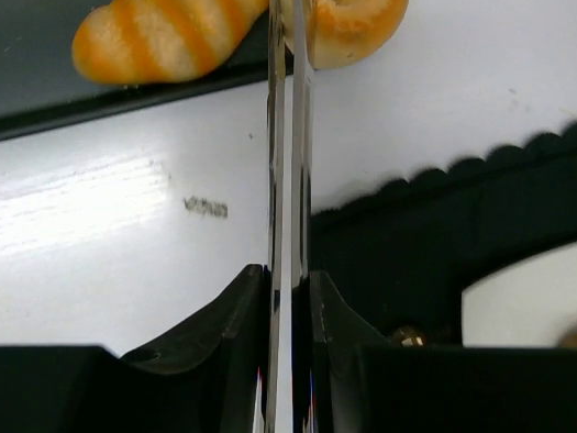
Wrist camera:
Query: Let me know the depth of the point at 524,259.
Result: About 350 mm
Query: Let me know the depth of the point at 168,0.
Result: About 247 mm
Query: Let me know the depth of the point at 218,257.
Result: About 314 mm
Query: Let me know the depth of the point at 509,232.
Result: About 354 mm
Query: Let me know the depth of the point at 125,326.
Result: About 308 mm
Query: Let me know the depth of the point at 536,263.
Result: About 353 mm
